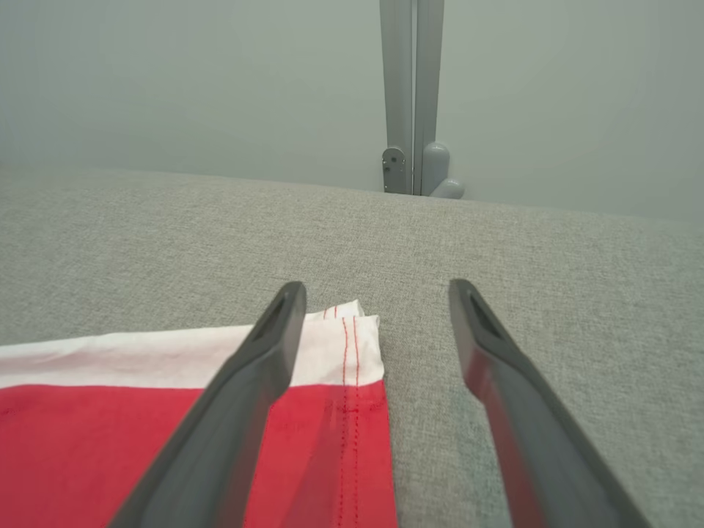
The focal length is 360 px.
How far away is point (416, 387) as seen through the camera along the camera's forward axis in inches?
5.86

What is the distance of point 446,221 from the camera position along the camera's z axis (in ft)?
0.730

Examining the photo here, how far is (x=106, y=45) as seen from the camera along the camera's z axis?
45.2 centimetres

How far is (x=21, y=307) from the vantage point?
0.203 metres

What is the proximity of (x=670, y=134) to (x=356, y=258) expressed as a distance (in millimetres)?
341

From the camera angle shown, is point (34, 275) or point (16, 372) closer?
point (16, 372)

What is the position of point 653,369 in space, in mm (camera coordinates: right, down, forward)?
(127, 45, 145)

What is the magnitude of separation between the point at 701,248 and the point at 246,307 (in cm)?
25.3

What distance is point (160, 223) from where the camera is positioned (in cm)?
24.6

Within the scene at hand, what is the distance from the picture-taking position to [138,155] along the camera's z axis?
22.52 inches

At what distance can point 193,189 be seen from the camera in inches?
10.89

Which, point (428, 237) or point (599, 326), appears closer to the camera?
point (599, 326)

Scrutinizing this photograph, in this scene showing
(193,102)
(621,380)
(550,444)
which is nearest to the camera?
(550,444)

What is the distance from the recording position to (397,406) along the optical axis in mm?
144

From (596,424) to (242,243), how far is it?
19.7cm

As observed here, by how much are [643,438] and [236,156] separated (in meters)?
0.502

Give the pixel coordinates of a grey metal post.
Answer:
[412, 94]

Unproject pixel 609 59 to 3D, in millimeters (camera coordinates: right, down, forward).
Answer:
(222, -176, 296)
